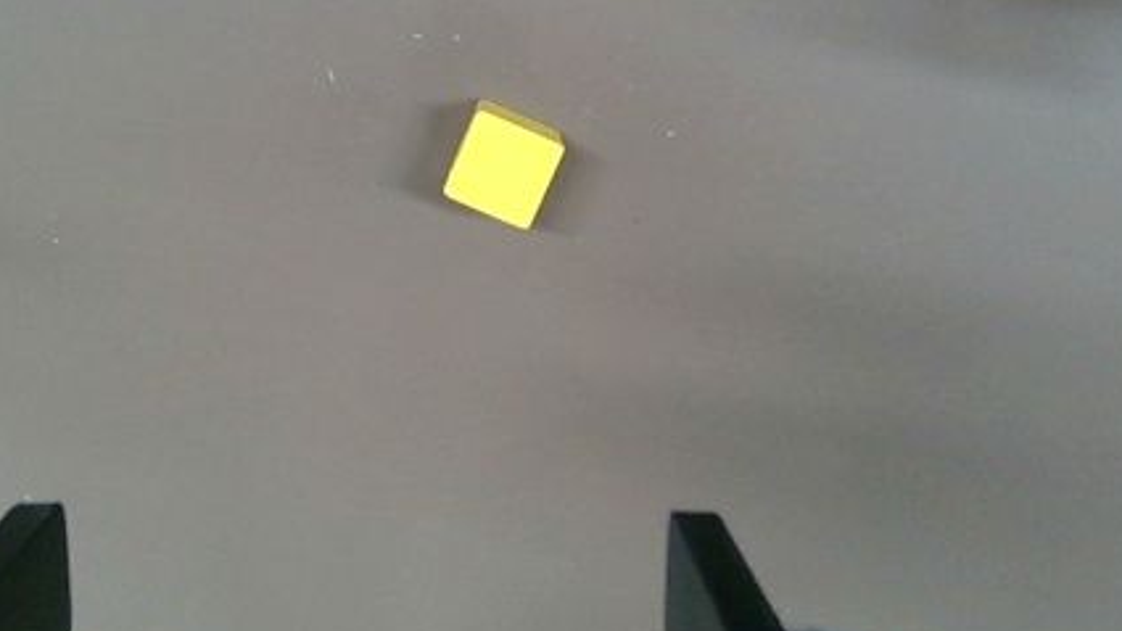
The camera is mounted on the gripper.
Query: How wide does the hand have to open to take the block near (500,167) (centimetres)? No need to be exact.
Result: 6 centimetres wide.
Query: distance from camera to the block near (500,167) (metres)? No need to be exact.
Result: Somewhere near 0.55 metres.
